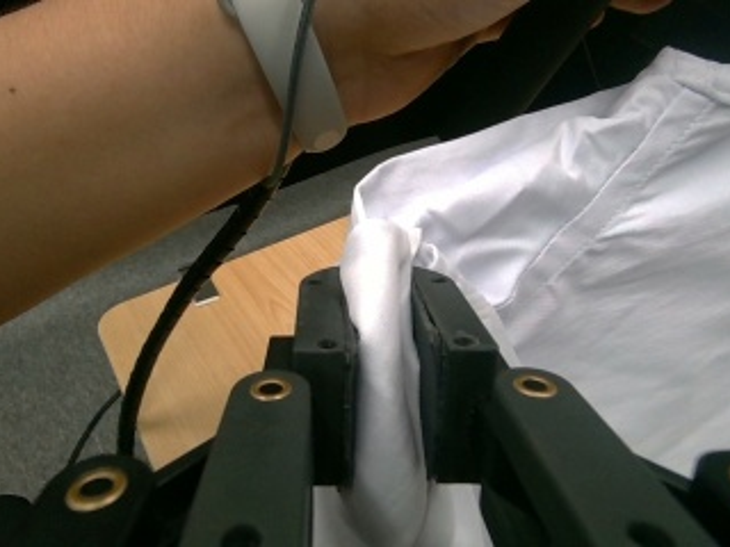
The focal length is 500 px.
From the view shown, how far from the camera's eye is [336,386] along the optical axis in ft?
0.24

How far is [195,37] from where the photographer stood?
13.7 cm

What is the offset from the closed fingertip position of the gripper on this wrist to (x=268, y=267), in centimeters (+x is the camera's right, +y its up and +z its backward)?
(-8.7, 1.2, -32.7)

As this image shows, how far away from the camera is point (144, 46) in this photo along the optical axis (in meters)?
0.13

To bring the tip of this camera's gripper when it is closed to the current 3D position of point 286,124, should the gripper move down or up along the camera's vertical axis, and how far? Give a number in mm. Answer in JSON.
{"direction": "up", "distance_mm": 53}

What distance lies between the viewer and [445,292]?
0.09m

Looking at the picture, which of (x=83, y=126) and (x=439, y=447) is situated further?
(x=83, y=126)

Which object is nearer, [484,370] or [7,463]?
[484,370]

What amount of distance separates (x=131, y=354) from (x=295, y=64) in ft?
0.96

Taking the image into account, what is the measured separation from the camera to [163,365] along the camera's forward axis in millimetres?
349

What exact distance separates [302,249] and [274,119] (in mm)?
308

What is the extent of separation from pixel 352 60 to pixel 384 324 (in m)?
0.10

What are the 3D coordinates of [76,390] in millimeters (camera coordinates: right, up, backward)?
(-656, -267, -1076)

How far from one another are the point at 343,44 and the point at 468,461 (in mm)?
118

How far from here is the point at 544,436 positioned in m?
0.06

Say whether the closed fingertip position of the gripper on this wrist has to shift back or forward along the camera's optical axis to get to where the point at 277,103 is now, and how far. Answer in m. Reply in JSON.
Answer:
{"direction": "forward", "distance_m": 0.039}

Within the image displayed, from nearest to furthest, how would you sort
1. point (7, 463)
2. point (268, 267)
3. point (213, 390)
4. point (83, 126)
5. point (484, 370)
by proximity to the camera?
point (484, 370) → point (83, 126) → point (213, 390) → point (268, 267) → point (7, 463)

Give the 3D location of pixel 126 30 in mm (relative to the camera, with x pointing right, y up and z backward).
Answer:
(-67, 68, -134)

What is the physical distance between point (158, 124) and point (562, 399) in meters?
0.13

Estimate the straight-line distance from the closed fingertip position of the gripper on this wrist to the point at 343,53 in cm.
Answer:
7.9

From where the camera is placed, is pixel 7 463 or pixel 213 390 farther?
pixel 7 463

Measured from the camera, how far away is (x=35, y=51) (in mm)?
131

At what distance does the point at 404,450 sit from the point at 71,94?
0.13m

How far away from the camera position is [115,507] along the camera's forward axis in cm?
5.2

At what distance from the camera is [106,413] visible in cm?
103.2

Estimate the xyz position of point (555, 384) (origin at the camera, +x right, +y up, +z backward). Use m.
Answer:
(0.027, -0.016, -0.072)

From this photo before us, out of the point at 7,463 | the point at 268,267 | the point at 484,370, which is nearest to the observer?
the point at 484,370
